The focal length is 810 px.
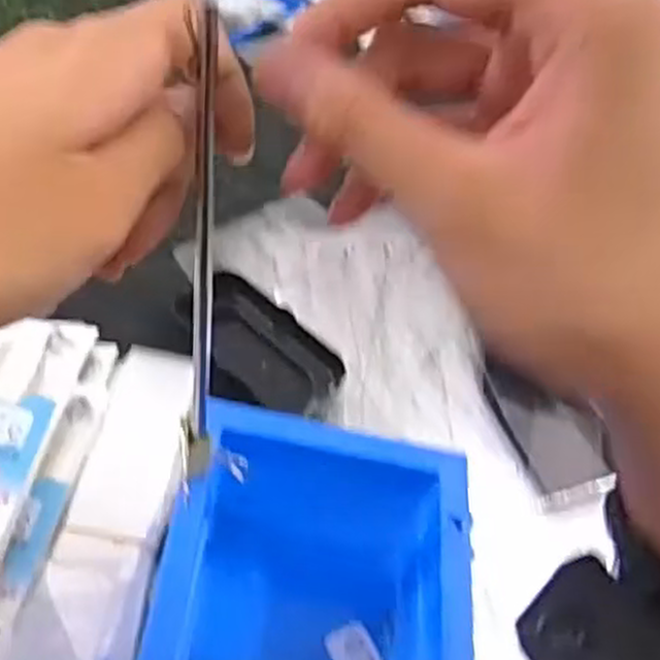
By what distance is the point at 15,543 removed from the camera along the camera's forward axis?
1.282 feet

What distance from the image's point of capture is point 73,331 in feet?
1.532

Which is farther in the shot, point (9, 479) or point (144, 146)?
point (9, 479)

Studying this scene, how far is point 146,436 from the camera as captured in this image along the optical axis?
0.446 metres

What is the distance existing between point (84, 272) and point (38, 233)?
0.015 m

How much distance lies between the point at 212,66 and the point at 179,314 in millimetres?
300

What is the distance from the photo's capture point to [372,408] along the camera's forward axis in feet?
1.661

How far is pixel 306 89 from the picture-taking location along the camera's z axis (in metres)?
0.206

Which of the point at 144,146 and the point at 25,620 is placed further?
the point at 25,620

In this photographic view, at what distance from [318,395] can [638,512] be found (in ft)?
0.846

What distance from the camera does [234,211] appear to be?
1.871ft

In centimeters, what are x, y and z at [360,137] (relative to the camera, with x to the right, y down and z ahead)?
(0.6, -4.8, 19.8)

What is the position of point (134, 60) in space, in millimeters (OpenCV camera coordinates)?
(-49, -68, 192)

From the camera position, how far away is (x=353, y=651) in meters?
0.407

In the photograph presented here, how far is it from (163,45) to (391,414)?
0.339 metres

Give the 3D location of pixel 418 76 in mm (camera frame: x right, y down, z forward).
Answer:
(24, -75, 236)

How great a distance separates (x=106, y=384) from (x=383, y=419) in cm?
16.4

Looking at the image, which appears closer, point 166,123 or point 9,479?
point 166,123

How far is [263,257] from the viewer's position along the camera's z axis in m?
0.562

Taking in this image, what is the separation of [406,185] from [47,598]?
0.287 m

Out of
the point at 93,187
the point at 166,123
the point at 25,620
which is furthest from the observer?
the point at 25,620

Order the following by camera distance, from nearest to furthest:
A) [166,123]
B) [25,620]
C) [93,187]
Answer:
[93,187], [166,123], [25,620]

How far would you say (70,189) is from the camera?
174 mm
